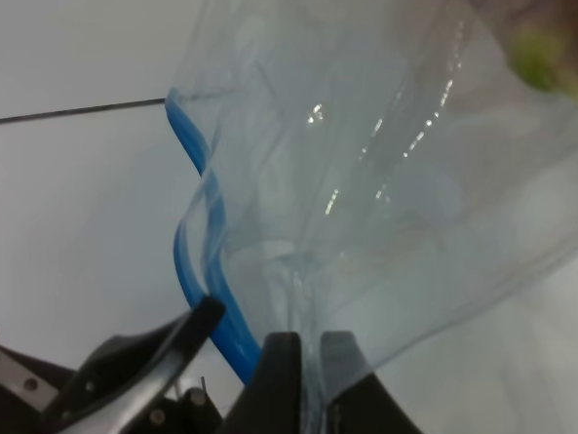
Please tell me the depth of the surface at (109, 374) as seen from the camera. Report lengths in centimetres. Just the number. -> 10.4
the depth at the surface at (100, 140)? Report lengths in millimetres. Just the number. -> 582
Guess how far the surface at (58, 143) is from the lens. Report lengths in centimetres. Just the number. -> 58.1
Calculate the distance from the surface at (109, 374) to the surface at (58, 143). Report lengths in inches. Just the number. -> 20.6
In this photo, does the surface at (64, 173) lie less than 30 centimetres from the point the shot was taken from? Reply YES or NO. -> NO
